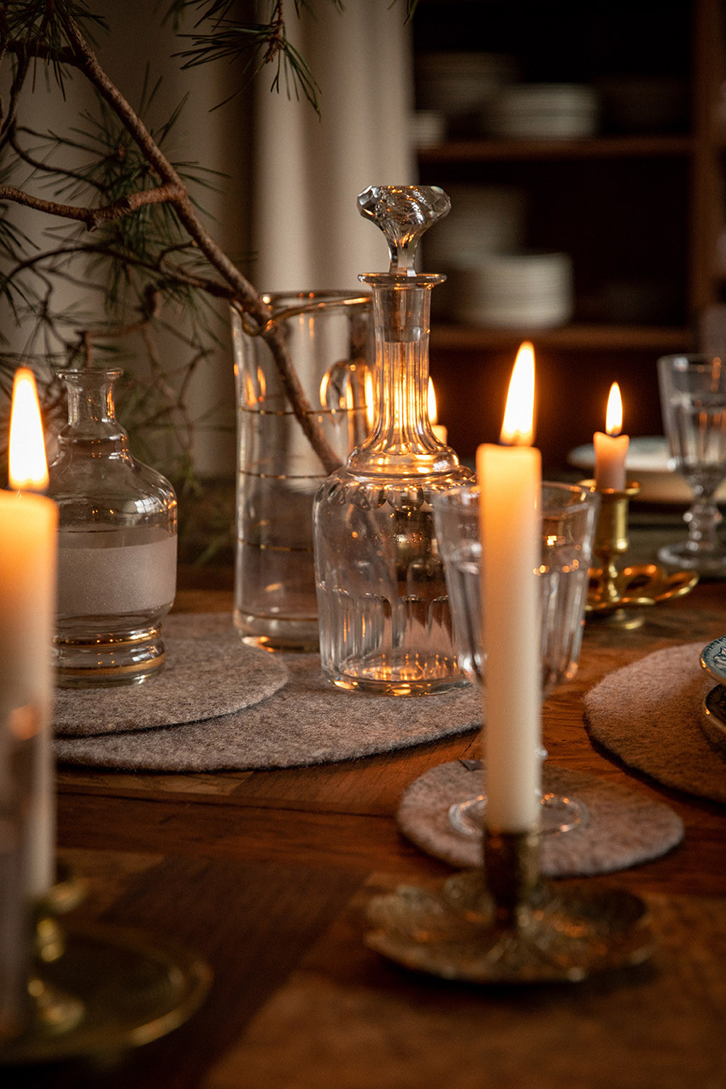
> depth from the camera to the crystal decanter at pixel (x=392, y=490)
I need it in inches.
about 38 in
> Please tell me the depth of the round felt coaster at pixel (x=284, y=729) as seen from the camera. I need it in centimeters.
about 92 cm
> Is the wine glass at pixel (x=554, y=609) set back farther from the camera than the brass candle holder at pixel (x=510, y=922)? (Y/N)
Y
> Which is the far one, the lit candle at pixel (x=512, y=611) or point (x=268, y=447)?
point (x=268, y=447)
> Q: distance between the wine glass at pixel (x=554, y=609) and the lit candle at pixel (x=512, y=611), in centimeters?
about 13 cm
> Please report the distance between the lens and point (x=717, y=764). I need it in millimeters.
about 861 mm
